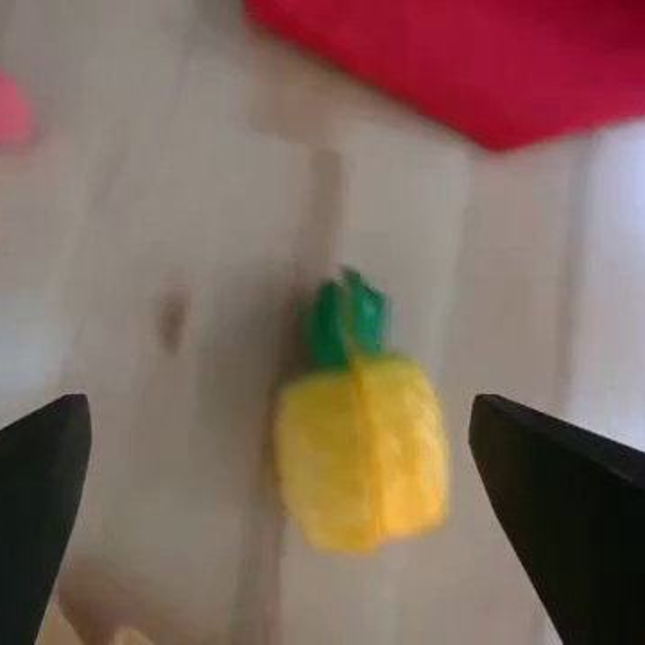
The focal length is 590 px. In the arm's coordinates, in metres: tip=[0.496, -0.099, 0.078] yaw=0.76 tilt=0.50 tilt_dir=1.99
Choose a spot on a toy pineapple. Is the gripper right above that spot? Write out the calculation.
Toy pineapple: pixel (362, 447)
Where the gripper would land: (228, 404)
Error right in the picture ≈ 0.029 m
Error up in the picture ≈ -0.010 m
Picture right, in the arm's axes = (cos(yaw), sin(yaw)) = (cos(0.76), sin(0.76)) = (0.725, 0.689)
Picture up, in the arm's axes = (-sin(yaw), cos(yaw)) = (-0.689, 0.725)
Move = error right × picture right + error up × picture up = 0.029 × (0.725, 0.689) + (-0.010) × (-0.689, 0.725) = (0.028, 0.013) m
Target = tip + move = (0.496, -0.099) + (0.028, 0.013) = (0.524, -0.086) m
Distance to move = √(0.028² + 0.013²) = 0.031 m
Lined up (within 0.02 m)? 0.031 ≥ 0.02, so no
